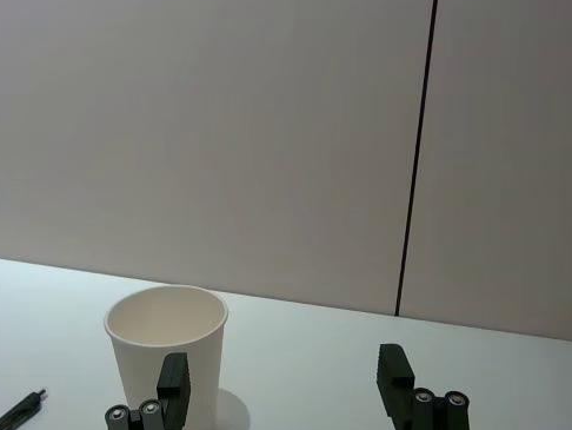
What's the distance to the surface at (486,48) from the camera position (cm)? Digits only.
44.4
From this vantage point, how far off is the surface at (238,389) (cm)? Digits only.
42.9
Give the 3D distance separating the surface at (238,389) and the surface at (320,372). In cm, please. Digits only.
8.4
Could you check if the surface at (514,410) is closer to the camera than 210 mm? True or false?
False.
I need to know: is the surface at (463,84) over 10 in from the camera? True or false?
True.
